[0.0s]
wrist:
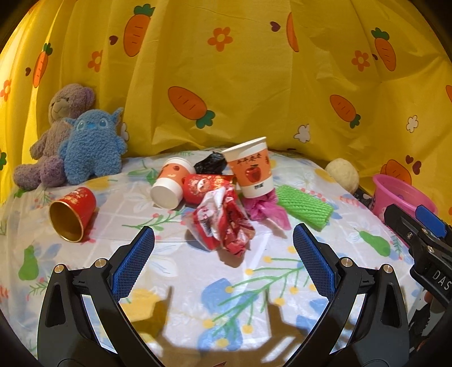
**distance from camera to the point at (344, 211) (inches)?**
11.8 inches.

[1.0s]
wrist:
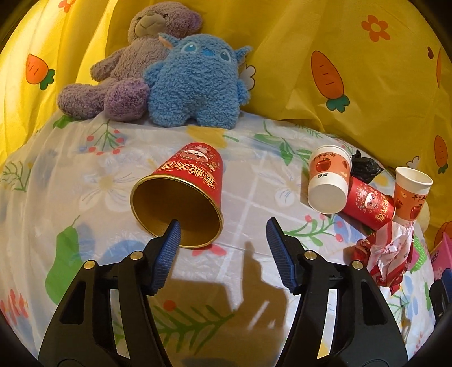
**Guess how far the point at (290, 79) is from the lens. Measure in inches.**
10.5 inches.

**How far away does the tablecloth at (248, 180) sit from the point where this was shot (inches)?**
8.7 inches.

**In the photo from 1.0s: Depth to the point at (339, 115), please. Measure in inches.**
13.7 inches.

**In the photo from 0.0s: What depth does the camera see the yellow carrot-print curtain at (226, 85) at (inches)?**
16.9 inches.

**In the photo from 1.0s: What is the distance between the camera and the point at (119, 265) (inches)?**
2.5 inches.

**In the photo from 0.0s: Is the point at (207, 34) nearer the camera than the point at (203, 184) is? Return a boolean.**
False

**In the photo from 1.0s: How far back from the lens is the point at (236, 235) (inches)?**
6.2 inches.

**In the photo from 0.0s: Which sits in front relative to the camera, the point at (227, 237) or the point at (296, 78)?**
The point at (227, 237).

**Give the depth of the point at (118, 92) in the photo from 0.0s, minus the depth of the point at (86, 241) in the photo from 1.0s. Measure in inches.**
10.7 inches.

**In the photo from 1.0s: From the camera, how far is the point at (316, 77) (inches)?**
12.3 inches.

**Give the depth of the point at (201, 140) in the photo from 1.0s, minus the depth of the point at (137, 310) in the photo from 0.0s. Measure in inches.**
4.9 inches.

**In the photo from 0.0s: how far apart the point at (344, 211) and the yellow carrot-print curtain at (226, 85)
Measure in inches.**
17.3 inches.

